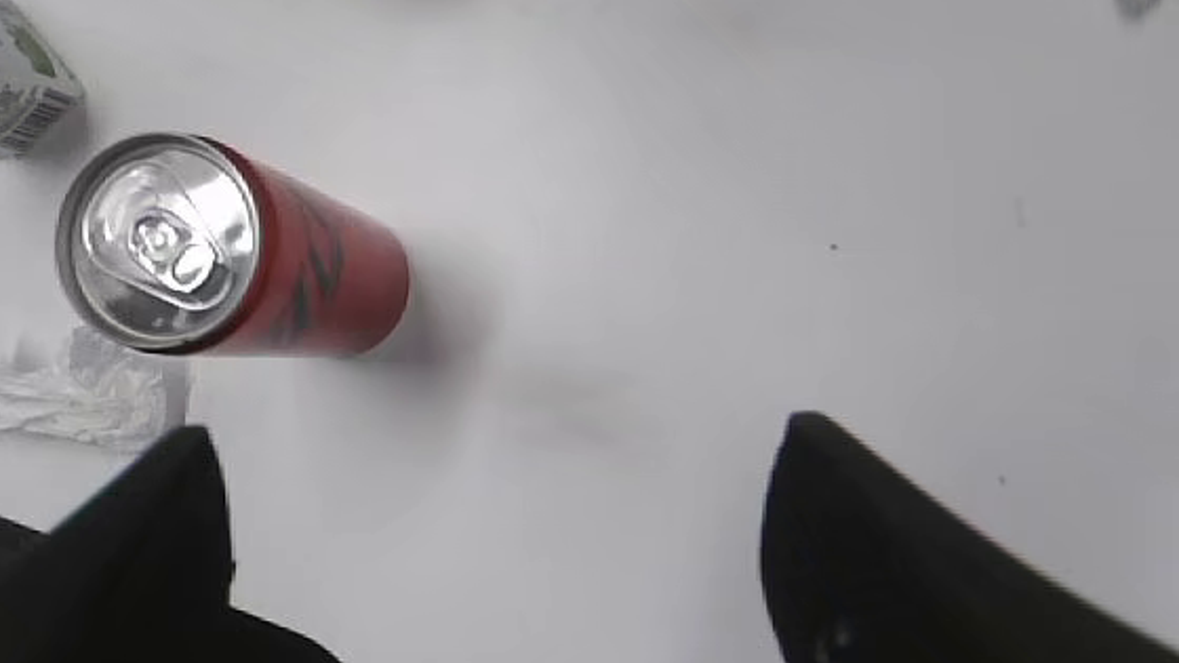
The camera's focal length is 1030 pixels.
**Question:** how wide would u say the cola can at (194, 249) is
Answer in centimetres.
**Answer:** 5.1

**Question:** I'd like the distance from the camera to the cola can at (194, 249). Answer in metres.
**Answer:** 0.253

